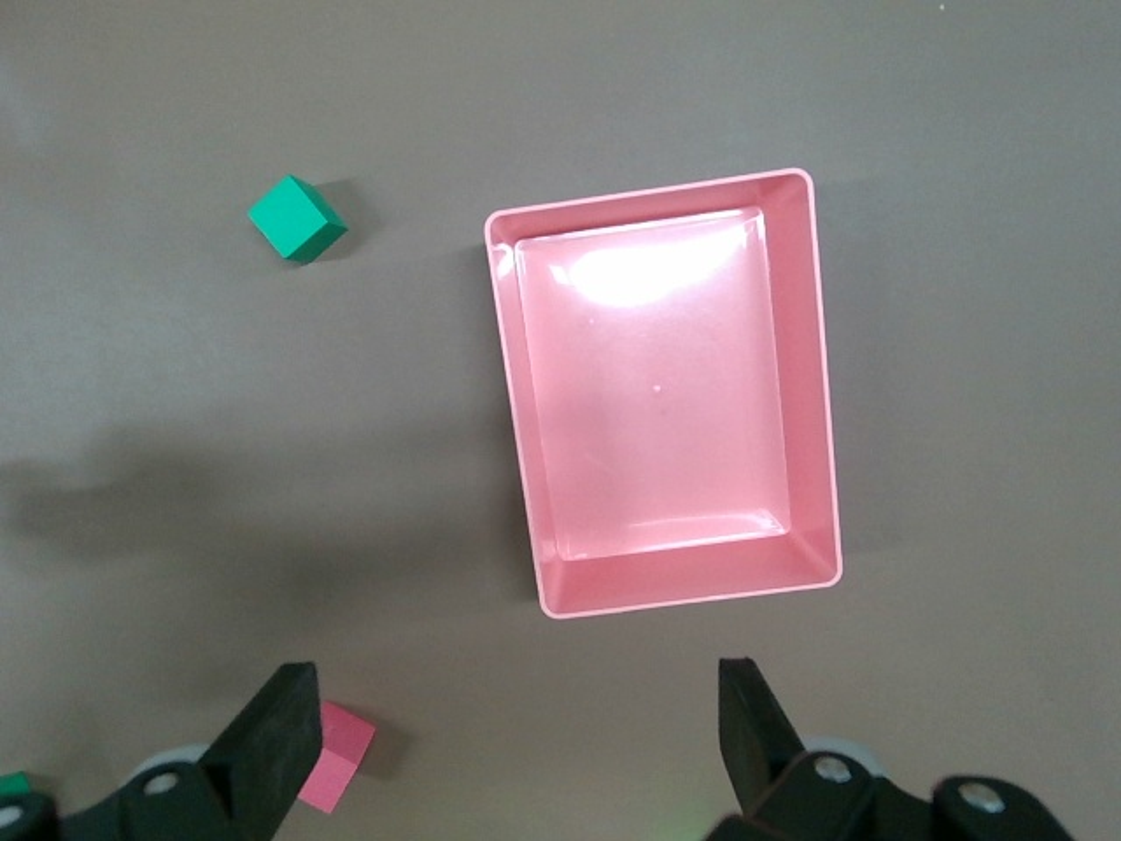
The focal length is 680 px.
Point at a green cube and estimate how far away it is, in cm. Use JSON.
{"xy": [293, 218], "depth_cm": 54.8}
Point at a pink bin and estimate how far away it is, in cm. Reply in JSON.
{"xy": [659, 310], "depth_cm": 59.9}
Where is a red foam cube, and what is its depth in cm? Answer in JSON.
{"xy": [347, 736], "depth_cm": 64.6}
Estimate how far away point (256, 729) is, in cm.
12.0
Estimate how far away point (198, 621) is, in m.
0.66
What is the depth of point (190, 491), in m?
0.64
